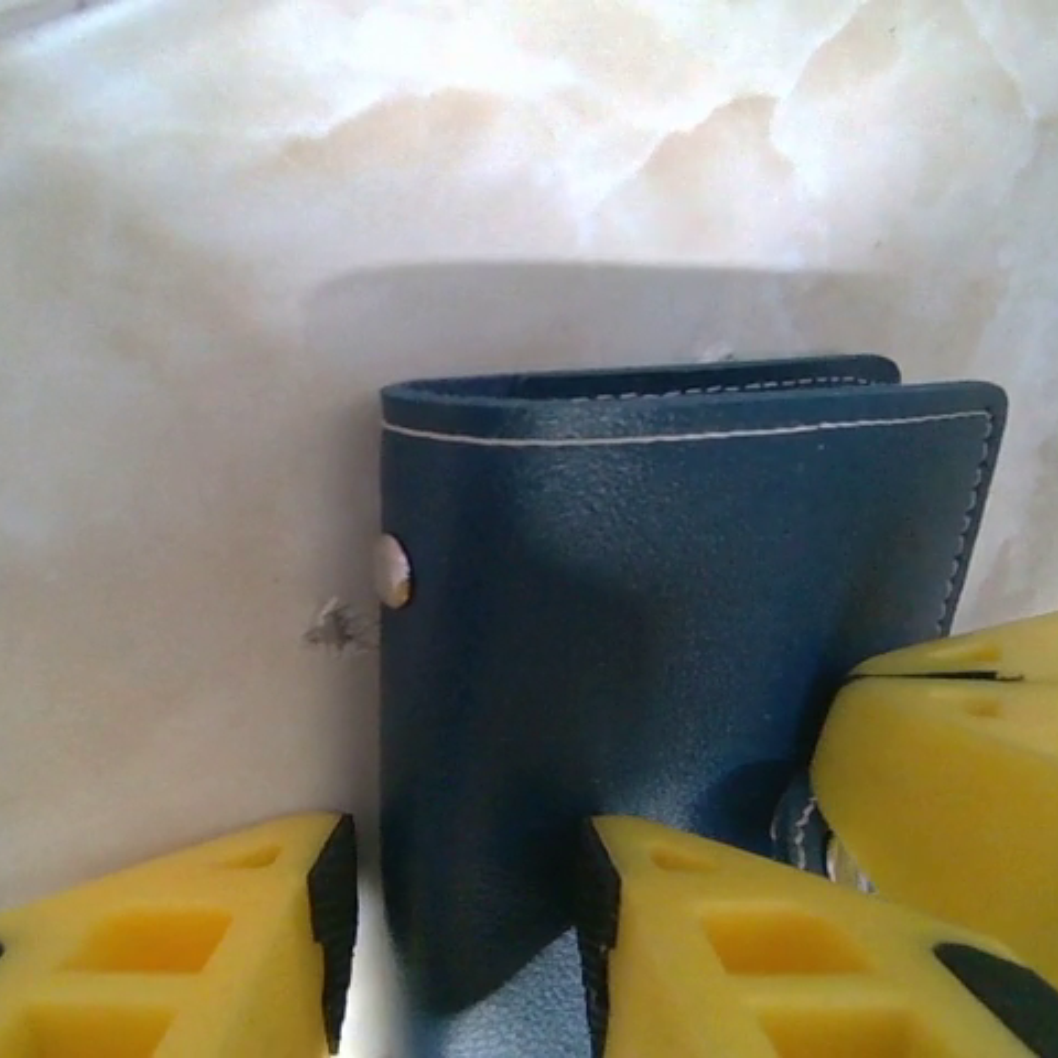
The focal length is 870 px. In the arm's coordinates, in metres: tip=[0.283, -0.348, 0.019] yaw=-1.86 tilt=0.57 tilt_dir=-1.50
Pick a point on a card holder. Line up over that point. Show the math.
Card holder: pixel (673, 598)
Going straight down, the gripper lands at: (466, 852)
Error right in the image: about 0.017 m
Error up in the image: about 0.030 m
Image right, in the arm's axes = (cos(yaw), sin(yaw)) = (cos(-1.86), sin(-1.86)) = (-0.285, -0.958)
Image up, in the arm's axes = (-sin(yaw), cos(yaw)) = (0.958, -0.285)
Move = error right * image right + error up * image up = 0.017 * (-0.285, -0.958) + 0.030 * (0.958, -0.285) = (0.024, -0.025) m
Goal = tip + move = (0.283, -0.348) + (0.024, -0.025) = (0.307, -0.373) m
Distance to move = sqrt(0.024^2 + (-0.025)^2) = 0.035 m
Lined up before the move (within 0.02 m)? 0.035 >= 0.02, so no
